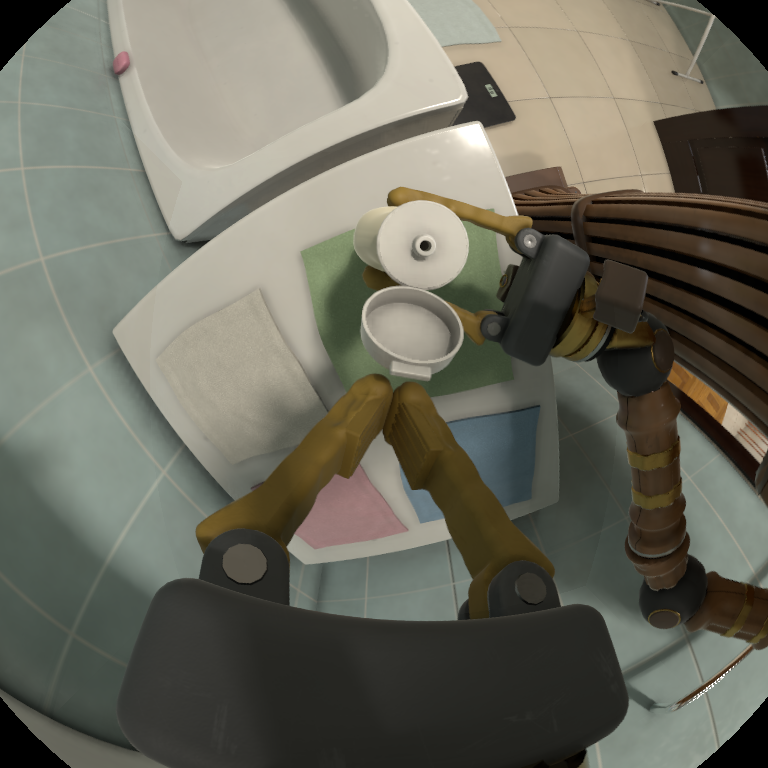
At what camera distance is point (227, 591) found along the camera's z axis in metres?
0.034

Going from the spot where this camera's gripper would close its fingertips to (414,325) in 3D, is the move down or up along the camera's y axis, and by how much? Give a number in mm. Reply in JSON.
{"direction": "up", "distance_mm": 33}

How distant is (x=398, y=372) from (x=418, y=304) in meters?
0.042

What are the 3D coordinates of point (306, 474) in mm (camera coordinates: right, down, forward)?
(-21, 24, 75)

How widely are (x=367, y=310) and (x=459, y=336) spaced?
37 mm

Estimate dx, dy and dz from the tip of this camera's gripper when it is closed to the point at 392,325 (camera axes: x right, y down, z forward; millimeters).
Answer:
(2, -32, -19)

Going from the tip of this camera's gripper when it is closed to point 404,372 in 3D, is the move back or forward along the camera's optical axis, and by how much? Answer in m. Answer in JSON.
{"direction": "back", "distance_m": 0.037}

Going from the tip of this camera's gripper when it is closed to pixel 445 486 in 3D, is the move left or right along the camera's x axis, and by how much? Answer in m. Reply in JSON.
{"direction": "right", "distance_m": 0.019}

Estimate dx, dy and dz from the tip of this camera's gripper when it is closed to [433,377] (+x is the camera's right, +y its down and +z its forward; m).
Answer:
(0.055, -0.016, 0.203)

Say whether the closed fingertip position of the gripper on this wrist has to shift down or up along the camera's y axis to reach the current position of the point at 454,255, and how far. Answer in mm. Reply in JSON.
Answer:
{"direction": "up", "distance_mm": 63}

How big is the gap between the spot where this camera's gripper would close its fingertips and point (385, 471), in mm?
303

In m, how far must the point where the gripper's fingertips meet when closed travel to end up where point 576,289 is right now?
0.141

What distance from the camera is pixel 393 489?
434 mm

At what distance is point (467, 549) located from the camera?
0.078 meters

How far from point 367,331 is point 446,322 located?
38 millimetres

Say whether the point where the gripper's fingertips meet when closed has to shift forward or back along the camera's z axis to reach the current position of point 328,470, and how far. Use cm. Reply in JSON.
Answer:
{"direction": "back", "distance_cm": 4.6}

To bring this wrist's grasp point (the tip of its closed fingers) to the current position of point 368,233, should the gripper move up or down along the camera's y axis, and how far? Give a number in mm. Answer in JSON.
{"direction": "up", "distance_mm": 87}

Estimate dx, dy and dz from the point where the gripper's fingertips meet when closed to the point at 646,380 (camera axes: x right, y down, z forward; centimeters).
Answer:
(19.2, -1.2, 2.5)

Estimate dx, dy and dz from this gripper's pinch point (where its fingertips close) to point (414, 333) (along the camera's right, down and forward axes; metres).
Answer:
(0.011, -0.029, -0.019)

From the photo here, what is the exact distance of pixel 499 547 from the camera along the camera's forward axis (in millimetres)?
68
